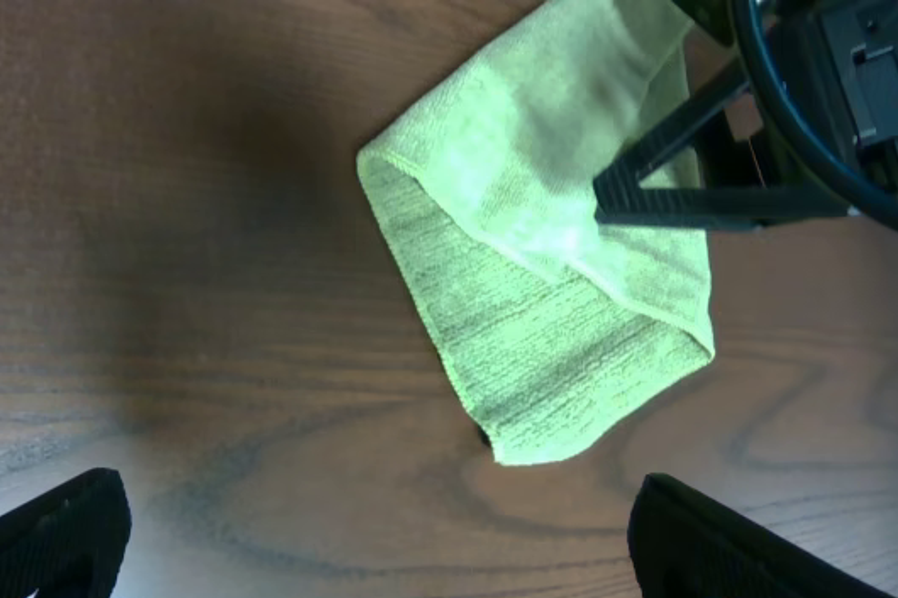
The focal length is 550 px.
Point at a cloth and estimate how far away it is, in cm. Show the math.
Position in the image: (563, 299)
Edge pixels: (495, 40), (656, 393)
Apparent size = √((656 - 495)² + (393 - 40)²) = 388 px
True size ≈ 20.6 cm
Depth = focal length · true size / apparent size = 550 · 20.6 / 388 = 29.2 cm
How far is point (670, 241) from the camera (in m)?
0.311
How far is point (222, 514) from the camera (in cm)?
21.2
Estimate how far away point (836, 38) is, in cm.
16.3
